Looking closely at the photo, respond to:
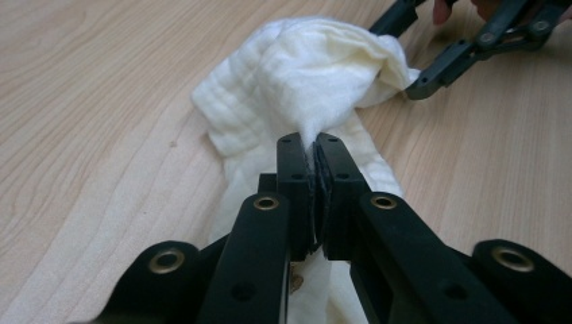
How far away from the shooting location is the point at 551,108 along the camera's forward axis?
0.722 ft

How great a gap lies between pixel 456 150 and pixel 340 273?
12.0 cm

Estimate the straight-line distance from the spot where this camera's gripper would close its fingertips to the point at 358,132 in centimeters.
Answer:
6.7

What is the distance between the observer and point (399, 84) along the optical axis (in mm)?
177

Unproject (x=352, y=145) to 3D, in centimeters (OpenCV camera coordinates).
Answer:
(3.7, -1.0, 16.5)

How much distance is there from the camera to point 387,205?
0.075 metres

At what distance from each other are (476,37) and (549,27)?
0.101 feet

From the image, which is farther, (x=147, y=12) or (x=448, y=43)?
(x=448, y=43)

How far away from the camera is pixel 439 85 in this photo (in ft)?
0.589

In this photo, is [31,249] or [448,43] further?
[448,43]

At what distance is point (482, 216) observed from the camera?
0.168 meters

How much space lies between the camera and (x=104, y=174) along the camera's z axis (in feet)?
0.500

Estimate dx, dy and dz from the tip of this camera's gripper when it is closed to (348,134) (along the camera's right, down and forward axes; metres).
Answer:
(0.025, -0.018, 0.053)

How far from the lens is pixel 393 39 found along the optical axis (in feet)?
0.564

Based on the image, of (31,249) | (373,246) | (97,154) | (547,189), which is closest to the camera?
(373,246)

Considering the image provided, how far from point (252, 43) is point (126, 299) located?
5.53 inches

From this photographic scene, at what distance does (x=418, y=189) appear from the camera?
6.75 inches

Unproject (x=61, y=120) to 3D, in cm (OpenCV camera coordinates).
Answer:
(-12.7, -2.3, 16.4)

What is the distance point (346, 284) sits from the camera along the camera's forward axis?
0.126 metres

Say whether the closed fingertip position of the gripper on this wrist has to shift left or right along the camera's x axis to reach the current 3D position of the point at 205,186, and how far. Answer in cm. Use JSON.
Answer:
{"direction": "left", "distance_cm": 5.3}

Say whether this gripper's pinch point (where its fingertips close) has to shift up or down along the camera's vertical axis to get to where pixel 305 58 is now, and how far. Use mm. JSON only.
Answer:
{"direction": "up", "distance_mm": 54}

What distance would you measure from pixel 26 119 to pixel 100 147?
0.046 metres

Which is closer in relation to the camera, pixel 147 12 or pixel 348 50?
pixel 348 50

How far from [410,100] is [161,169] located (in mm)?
169

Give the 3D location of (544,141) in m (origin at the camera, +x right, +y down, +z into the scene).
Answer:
(0.180, -0.015, 0.203)

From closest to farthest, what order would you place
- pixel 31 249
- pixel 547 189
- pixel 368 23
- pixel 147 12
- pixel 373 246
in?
pixel 373 246 → pixel 31 249 → pixel 547 189 → pixel 147 12 → pixel 368 23

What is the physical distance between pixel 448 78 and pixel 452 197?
0.233 feet
